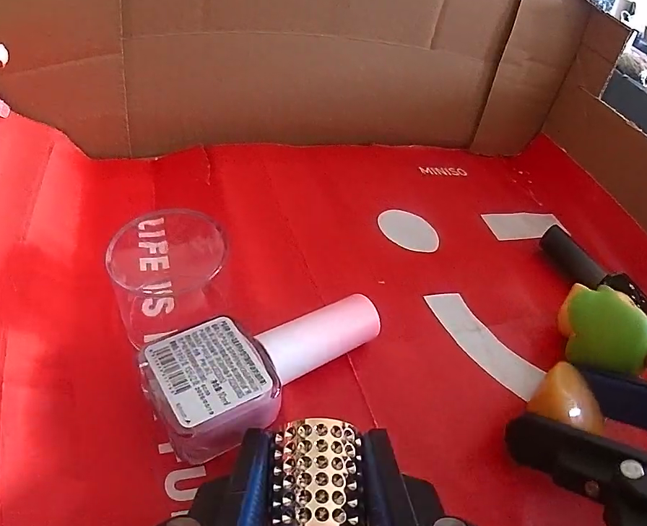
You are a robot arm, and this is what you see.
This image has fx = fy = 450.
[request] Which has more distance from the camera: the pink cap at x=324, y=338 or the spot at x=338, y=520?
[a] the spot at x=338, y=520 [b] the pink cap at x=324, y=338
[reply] [b]
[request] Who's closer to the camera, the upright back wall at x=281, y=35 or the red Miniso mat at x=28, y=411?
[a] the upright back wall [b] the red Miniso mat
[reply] [b]
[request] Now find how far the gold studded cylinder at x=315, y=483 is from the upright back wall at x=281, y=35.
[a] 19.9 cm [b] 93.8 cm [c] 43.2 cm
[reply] [a]
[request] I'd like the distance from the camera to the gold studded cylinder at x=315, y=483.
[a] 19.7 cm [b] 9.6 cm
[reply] [b]
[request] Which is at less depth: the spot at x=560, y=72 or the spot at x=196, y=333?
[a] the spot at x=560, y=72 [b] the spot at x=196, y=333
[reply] [b]
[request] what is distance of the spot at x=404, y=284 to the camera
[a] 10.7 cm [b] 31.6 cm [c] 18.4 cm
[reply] [c]
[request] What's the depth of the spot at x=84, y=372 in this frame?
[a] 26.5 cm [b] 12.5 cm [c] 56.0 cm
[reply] [b]
